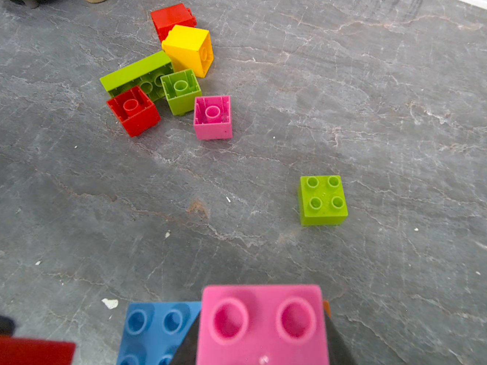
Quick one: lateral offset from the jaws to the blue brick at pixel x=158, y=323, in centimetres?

Left by 4.6 centimetres.

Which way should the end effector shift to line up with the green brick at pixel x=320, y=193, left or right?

Right.

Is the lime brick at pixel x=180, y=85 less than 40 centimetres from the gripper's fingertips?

Yes.

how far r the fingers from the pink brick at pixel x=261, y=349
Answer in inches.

1.5 inches.

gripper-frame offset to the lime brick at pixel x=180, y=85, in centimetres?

Left by 7.9 centimetres, up by 5.5 centimetres, forward by 18.7 centimetres.

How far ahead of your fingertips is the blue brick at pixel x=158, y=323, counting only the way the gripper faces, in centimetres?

0.9 centimetres.

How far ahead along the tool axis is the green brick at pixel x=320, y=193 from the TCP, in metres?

0.099 metres.

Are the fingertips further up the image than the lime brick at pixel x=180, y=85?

No.

